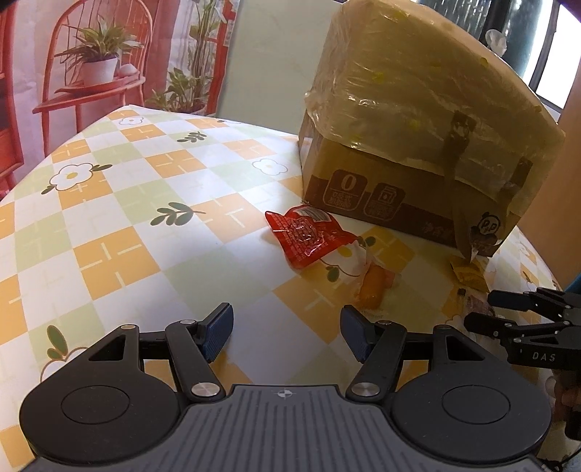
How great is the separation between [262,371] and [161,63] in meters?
1.125

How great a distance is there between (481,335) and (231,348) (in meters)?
0.232

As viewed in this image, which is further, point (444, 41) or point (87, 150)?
point (87, 150)

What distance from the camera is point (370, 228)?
28.2 cm

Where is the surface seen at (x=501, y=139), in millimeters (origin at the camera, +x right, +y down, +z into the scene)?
(220, -109, 196)

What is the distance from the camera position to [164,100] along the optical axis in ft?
3.042

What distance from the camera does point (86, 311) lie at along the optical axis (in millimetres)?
138

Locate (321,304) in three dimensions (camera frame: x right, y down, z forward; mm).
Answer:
(25, 42, 195)

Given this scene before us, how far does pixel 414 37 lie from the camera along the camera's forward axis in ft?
0.488

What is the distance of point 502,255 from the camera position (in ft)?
1.129

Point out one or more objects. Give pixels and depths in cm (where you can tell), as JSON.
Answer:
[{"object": "red snack packet", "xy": [309, 232], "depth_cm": 22.8}, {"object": "checked tablecloth", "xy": [120, 224], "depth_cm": 19.7}, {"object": "yellow packet", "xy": [468, 272], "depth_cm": 25.7}, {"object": "clear-wrapped sausage", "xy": [374, 287]}]

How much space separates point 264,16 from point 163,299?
1595 millimetres

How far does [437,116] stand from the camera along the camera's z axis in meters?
0.193

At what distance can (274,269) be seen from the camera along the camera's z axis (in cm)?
20.8

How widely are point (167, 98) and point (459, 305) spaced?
3.908 feet

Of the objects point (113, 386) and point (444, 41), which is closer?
point (113, 386)

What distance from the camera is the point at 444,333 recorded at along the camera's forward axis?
84 millimetres

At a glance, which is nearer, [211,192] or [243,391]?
[243,391]
